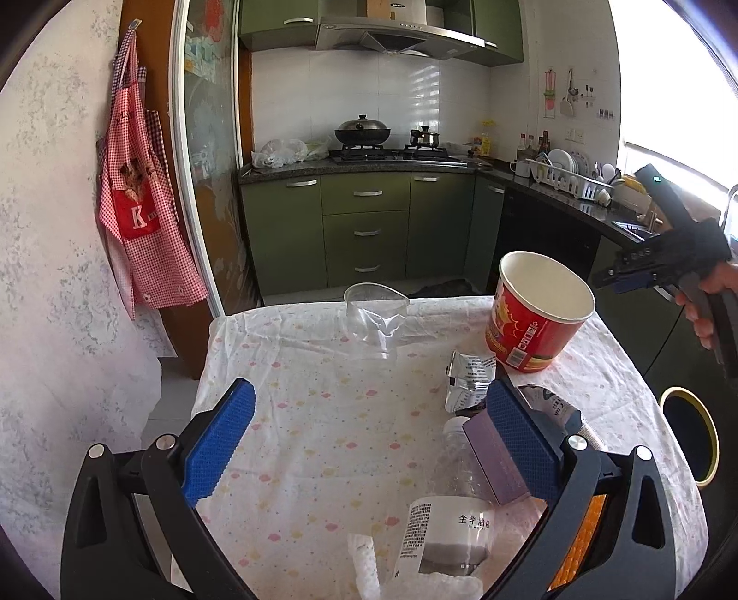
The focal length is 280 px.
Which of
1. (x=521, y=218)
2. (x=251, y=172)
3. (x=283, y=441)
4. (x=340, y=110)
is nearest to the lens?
(x=283, y=441)

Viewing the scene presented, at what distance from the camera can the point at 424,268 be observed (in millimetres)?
1693

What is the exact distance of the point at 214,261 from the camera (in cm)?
91.2

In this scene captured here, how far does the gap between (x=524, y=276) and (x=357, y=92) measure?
1.764m

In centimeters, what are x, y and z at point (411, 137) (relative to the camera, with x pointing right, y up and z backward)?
(27.9, 103.2, -152.8)

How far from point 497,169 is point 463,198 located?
0.973 ft

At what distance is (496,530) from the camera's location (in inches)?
6.38

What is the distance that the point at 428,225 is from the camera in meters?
1.527

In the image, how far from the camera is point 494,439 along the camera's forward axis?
17.4cm

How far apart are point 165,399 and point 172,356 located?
0.858ft

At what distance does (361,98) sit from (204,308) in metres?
1.577

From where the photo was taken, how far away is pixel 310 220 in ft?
4.545

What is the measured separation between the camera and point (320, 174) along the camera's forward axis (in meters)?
1.268

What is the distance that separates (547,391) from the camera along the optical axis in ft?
0.711

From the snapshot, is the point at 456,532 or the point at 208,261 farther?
the point at 208,261

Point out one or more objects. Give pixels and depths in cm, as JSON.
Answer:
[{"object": "table", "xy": [323, 406], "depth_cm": 28.0}, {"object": "red paper cup", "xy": [538, 312], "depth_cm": 24.6}]

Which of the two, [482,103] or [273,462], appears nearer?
[273,462]

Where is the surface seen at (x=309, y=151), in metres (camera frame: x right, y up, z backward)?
(-0.337, 0.909, -1.499)
